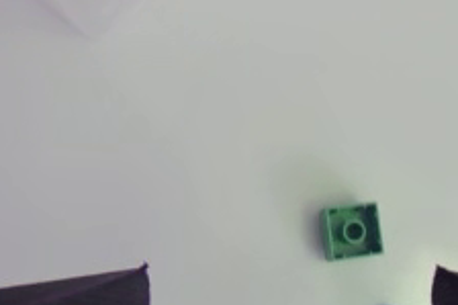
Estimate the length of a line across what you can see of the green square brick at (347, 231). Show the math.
True span ≈ 3.3 cm
Edge pixels: (324, 235), (378, 227)
Span in the image = √((378 − 324)² + (235 − 227)²) = 55 px
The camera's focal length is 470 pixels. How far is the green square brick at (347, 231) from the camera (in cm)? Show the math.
Distance from the camera = focal length × true span / span in the image = 470 × 3.3 / 55 = 28.2 cm
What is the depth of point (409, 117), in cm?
30.9
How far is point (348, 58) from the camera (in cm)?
31.3
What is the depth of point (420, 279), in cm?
28.7
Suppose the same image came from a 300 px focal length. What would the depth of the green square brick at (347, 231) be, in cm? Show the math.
Distance from the camera = focal length × true span / span in the image = 300 × 3.3 / 55 = 18.0 cm
